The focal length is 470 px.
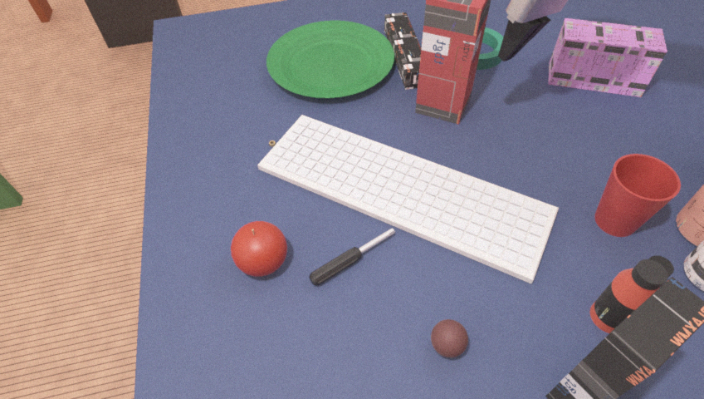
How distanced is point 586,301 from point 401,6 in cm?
72.9

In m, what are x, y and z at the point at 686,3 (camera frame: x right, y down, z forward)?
(0.711, -0.416, 1.001)

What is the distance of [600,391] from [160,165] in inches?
26.45

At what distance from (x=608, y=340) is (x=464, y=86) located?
45.5 cm

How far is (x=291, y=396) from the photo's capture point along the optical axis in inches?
21.07

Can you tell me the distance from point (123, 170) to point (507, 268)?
157.6 centimetres

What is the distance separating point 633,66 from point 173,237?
2.575ft

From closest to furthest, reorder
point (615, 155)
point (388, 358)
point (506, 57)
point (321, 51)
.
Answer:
point (388, 358) → point (506, 57) → point (615, 155) → point (321, 51)

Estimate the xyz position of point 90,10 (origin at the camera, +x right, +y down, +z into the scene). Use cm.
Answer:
(-116.5, -84.3, 209.9)

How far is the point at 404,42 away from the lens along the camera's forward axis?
2.902ft

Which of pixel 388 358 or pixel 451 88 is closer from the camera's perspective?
pixel 388 358

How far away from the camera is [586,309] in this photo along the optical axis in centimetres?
58.7

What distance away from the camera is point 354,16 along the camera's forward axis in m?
1.013

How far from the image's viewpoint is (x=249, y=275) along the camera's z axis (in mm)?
632

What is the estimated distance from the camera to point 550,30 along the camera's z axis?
0.958m

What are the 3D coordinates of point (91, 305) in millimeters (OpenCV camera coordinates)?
(-789, 321, 1426)

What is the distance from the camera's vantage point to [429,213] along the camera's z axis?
0.665 meters

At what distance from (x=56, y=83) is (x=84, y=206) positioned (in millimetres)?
792

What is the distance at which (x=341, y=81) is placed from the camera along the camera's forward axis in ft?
2.864

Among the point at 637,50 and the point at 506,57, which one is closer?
the point at 506,57

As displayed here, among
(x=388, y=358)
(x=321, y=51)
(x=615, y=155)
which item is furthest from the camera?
(x=321, y=51)

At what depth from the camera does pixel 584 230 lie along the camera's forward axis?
659mm
